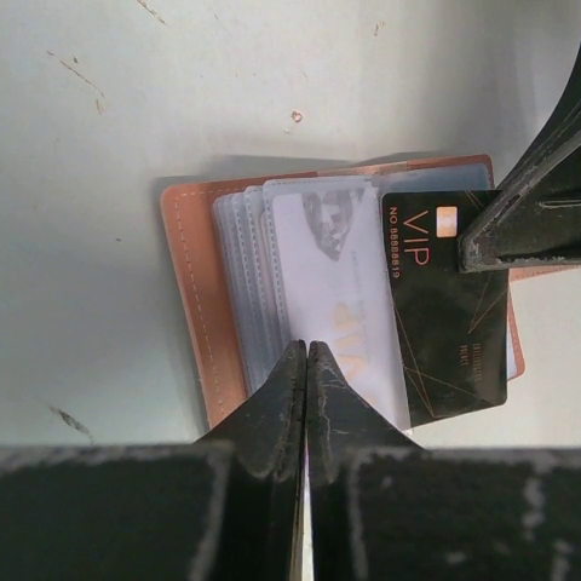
Q1. Are my fingertips within 200 mm of the black VIP card at pixel (450, 303)?
A1. yes

